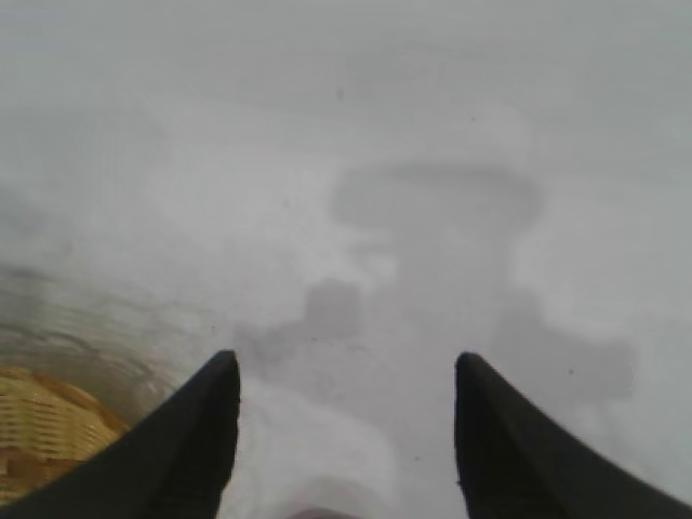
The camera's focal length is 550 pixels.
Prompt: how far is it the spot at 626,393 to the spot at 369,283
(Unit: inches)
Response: 4.2 inches

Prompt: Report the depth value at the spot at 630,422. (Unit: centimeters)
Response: 21.3 centimeters

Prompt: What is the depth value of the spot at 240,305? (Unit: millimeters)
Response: 237 millimeters

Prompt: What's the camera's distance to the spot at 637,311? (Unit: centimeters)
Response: 21.2 centimeters

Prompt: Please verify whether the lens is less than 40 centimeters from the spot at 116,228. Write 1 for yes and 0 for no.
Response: 1

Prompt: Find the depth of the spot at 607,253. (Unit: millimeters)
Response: 214 millimeters

